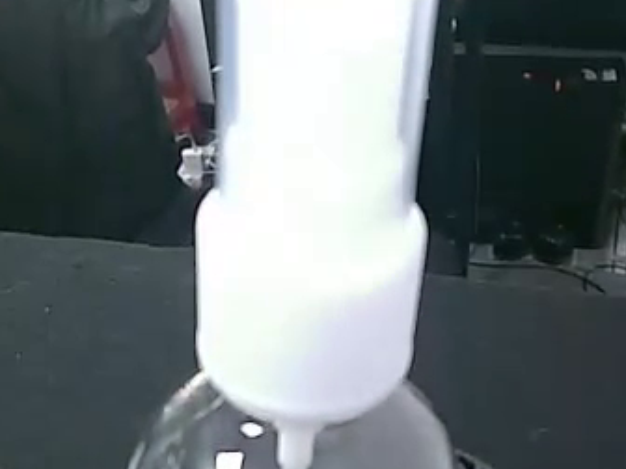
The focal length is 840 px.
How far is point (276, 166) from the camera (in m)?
0.078
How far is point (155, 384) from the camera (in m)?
0.364
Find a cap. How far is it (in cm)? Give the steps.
Position in the image: (312, 226)
Opposite edges: (220, 166), (413, 175)
Apparent span = sqrt((413 - 220)**2 + (175 - 166)**2) = 193 px
Actual span ~ 1.9 cm
Distance from the camera = focal length * actual span / apparent span = 840 * 1.9 / 193 = 8.3 cm
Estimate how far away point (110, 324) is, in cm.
39.7
